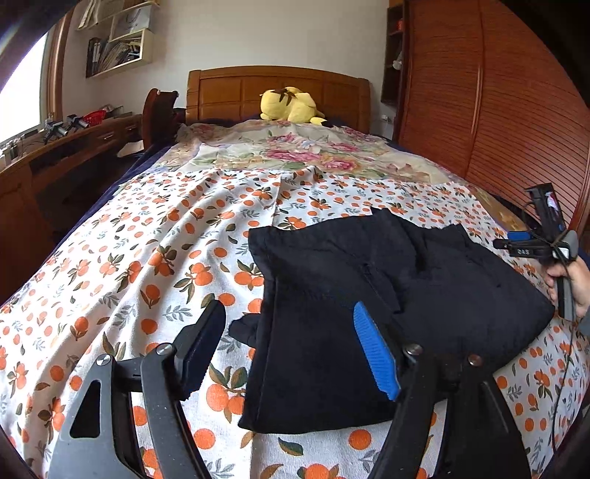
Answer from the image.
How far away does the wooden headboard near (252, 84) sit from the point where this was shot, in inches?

Roughly 50.3 inches from the viewpoint.

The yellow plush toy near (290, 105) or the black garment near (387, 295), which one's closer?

The black garment is nearer.

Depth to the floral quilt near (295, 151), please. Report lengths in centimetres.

88.6 centimetres.

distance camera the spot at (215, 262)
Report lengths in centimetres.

Close to 29.1 centimetres.

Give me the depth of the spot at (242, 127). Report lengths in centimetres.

Depth: 116.7 centimetres.

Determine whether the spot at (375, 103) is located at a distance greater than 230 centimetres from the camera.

nope

